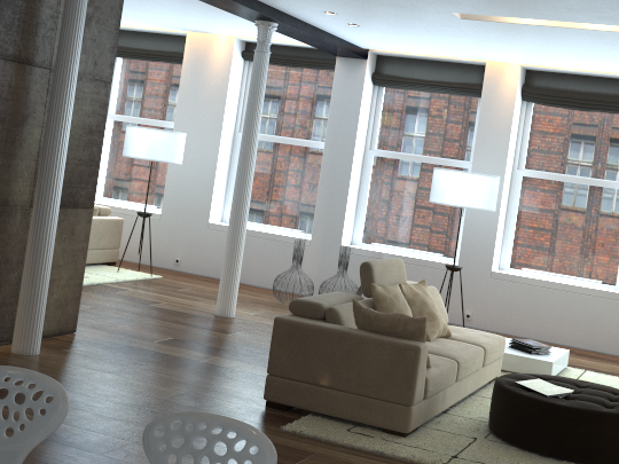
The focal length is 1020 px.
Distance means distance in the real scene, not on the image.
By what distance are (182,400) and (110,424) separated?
2.63ft

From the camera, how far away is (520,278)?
36.8ft

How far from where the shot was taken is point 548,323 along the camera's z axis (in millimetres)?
11097

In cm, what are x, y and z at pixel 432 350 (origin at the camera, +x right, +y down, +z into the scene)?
(89, 85, 736)

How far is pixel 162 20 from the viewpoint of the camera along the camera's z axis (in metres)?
11.8

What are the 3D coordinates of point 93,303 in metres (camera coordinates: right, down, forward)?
(-2.03, 0.66, 9.77)

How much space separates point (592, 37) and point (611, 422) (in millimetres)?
3672

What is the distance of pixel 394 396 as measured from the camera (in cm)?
630

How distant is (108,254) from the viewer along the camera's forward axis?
1248 centimetres

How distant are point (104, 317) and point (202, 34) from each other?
494 cm

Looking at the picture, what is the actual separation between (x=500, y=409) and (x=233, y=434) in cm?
176

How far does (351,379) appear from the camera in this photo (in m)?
6.42

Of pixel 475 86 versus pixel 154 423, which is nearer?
pixel 154 423

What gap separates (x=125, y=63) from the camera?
13673 mm

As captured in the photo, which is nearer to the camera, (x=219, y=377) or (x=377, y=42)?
(x=219, y=377)

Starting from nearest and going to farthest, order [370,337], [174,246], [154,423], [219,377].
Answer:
[154,423]
[370,337]
[219,377]
[174,246]

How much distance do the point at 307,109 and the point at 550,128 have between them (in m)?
3.04

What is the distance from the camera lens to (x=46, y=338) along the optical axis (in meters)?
7.90

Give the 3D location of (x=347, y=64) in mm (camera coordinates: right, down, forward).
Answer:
(456, -1993, 11999)

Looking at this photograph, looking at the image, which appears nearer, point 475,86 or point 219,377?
point 219,377

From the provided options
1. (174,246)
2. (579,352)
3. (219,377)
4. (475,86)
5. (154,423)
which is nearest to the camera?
(154,423)

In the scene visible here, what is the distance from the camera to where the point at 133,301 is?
33.3ft

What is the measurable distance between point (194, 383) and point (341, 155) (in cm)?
546
